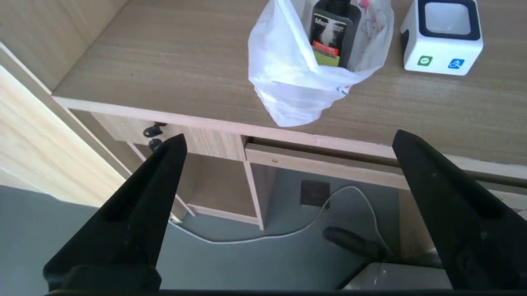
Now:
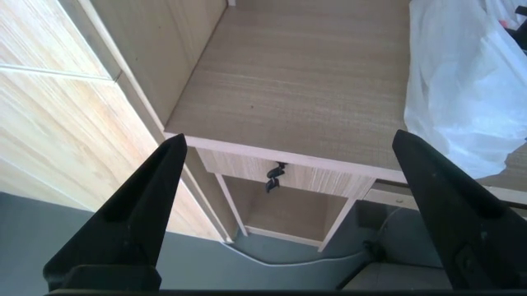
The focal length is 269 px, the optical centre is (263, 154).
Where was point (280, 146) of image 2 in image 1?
[145, 105]
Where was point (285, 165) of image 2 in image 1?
[164, 126]
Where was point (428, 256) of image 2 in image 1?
[364, 232]
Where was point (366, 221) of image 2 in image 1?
[308, 200]
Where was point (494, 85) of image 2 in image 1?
[278, 38]
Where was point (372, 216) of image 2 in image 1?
[315, 197]
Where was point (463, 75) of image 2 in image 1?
[265, 32]
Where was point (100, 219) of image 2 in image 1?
on the gripper
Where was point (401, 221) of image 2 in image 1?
[342, 201]
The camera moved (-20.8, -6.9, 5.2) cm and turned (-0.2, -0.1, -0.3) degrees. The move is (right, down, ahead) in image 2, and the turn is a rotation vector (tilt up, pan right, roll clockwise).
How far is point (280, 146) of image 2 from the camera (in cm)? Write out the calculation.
Same point in image 1: (145, 105)
Lens distortion: small
Without the rotation = (145, 105) rotated by (0.2, 0.1, 0.3) degrees = (146, 103)
Parallax in x = 146 − 280 = -134 px
Pixels from centre = 146 − 263 = -117 px
Depth = (focal length × move right − pixels from centre × move ahead) ÷ parallax = (269 × (-20.8) − (-117) × 5.2) ÷ (-134) = (-5595.2 − (-608.4)) ÷ (-134) = -4986.8 ÷ (-134) = 37.2 cm
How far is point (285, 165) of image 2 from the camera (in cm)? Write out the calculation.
Same point in image 1: (164, 126)
Lens distortion: small
Without the rotation = (164, 126) rotated by (0.2, 0.1, 0.3) degrees = (165, 125)
Parallax in x = 165 − 285 = -120 px
Pixels from centre = 165 − 263 = -98 px
Depth = (focal length × move right − pixels from centre × move ahead) ÷ parallax = (269 × (-20.8) − (-98) × 5.2) ÷ (-120) = (-5595.2 − (-509.6)) ÷ (-120) = -5085.6 ÷ (-120) = 42.4 cm
